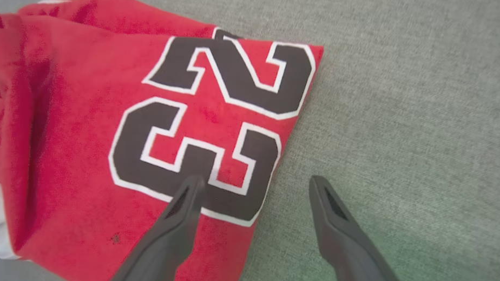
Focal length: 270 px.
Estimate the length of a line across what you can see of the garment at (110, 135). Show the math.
Real size ~ 15.7 cm
Opposite edges: (59, 274), (158, 9)
Size in pixels = sqrt((158 - 59)**2 + (274 - 9)**2) = 283 px
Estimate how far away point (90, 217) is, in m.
0.125
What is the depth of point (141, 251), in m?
0.070
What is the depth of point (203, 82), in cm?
12.8
